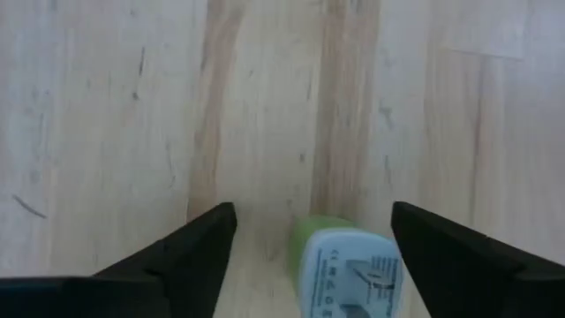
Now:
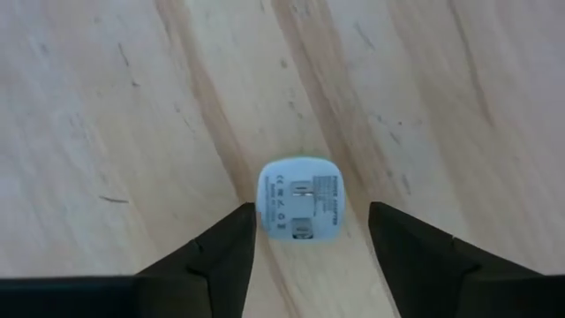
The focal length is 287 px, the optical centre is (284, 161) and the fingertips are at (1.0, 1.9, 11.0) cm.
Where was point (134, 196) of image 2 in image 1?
[57, 212]
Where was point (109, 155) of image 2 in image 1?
[55, 155]
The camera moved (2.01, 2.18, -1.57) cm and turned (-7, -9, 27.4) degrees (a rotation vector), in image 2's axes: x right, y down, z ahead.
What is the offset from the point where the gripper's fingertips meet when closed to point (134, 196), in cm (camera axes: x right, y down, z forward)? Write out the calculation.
Match in image 1: (57, 212)
Lens distortion: small
With the camera's turn undone = (57, 212) rotated by (7, 9, -27.4) degrees = (161, 251)
Parallax in y = 251 − 196 = 55 px
Pixels from centre = 251 − 161 = 90 px
Depth = (focal length × move down − pixels from centre × move ahead) / parallax = (287 × 2.18 − 90 × (-1.57)) / 55 = (625.66 − (-141.3)) / 55 = 766.96 / 55 = 13.9 cm
Right of the camera = (x − centre x) × depth / focal length = (134 − 284) × 13.9 / 287 = -7.3 cm
Down from the camera = (y − centre y) × depth / focal length = (196 − 161) × 13.9 / 287 = 1.7 cm
From the fingertips = (right, down, depth) − fingertips = (-7.3, 1.7, 13.9) − (1.0, 1.9, 11.0) = (-8.3, -0.2, 2.9) cm
Between the fingers? no
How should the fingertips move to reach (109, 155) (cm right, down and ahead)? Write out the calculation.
Match in image 1: (55, 155)
Lens distortion: small
With the camera's turn undone = (55, 155) rotated by (7, 9, -27.4) degrees = (134, 208)
Parallax in y = 208 − 155 = 53 px
Pixels from centre = 208 − 161 = 47 px
Depth = (focal length × move down − pixels from centre × move ahead) / parallax = (287 × 2.18 − 47 × (-1.57)) / 53 = (625.66 − (-73.79)) / 53 = 699.45 / 53 = 13.2 cm
Right of the camera ≈ -8.2 cm
Down from the camera ≈ -0.3 cm
From the fingertips = (right, down, depth) − fingertips = (-8.2, -0.3, 13.2) − (1.0, 1.9, 11.0) = (-9.2, -2.2, 2.2) cm
Between the fingers? no
